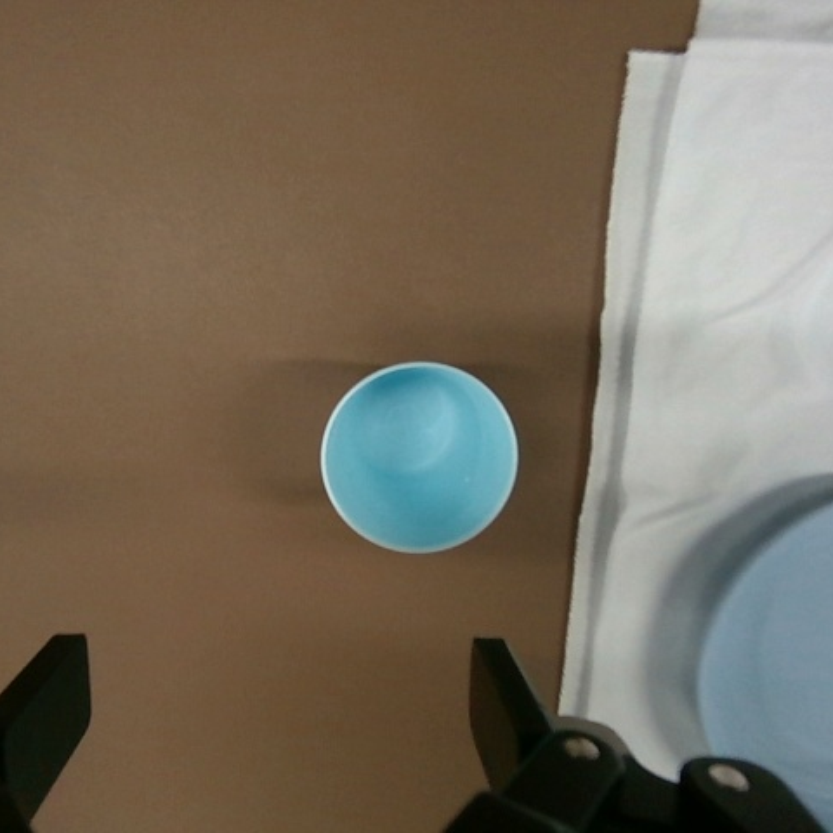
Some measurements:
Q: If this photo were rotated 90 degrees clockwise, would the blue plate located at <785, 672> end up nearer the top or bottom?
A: Bottom
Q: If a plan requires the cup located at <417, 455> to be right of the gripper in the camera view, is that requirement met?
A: Yes
